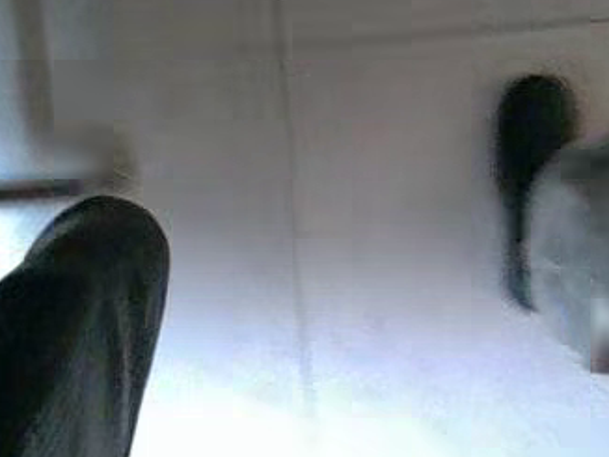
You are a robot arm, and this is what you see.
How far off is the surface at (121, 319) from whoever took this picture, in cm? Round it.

9

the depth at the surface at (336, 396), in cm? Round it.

69

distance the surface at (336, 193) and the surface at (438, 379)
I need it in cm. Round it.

19

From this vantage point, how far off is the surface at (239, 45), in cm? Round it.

63

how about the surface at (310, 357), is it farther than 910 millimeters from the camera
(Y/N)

N

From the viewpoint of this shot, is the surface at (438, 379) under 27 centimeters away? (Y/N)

N

